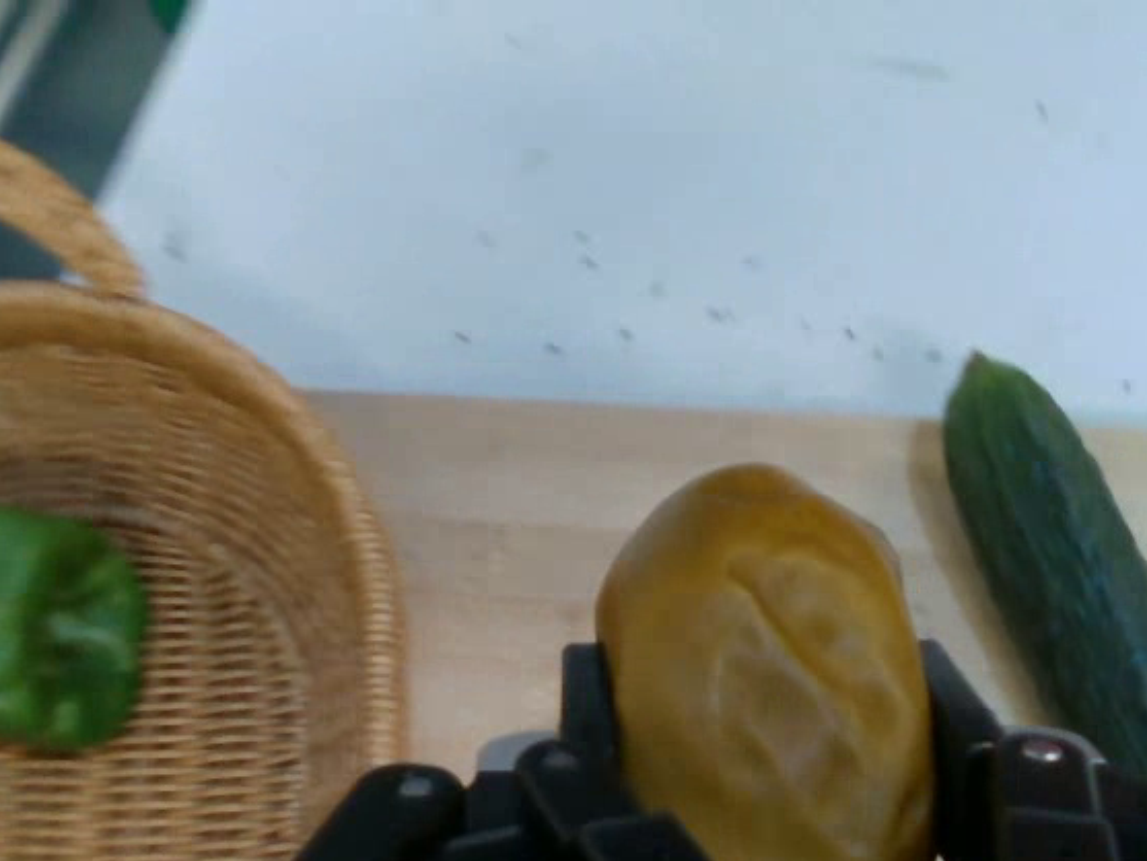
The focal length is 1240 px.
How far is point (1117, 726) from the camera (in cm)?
31.5
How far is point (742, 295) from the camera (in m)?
0.435
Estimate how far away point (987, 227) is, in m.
0.429
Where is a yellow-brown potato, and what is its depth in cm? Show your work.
Pixel: (771, 680)
Endpoints: (618, 725), (921, 664)
Size in the image = sqrt((921 - 618)^2 + (725 - 664)^2) = 309 px
True size: about 3.9 cm
Distance from the camera = focal length * true size / size in the image = 1240 * 3.9 / 309 = 15.7 cm
